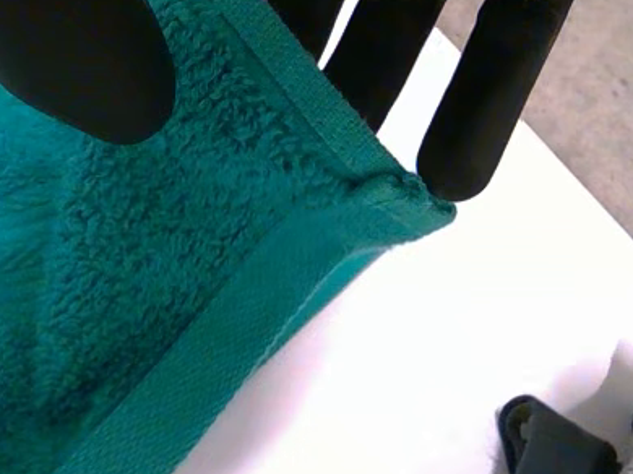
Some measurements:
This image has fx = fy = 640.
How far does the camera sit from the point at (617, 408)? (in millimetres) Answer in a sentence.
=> From where the picture was taken, the point at (617, 408) is about 372mm away.
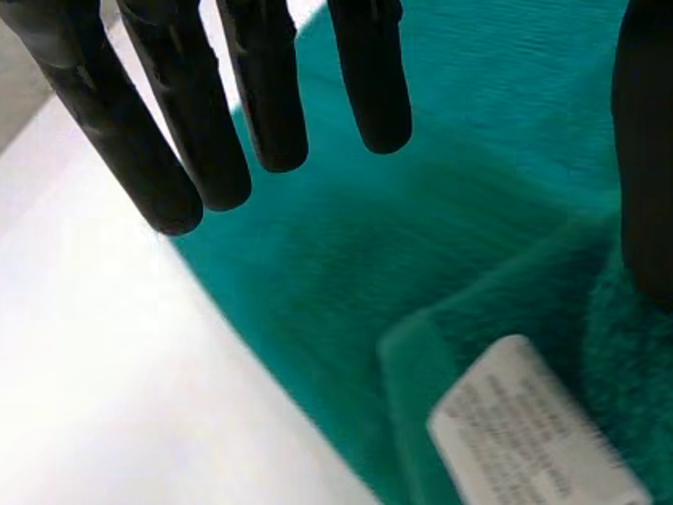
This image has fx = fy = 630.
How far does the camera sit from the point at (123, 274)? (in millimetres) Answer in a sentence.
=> From where the picture was taken, the point at (123, 274) is about 308mm away.
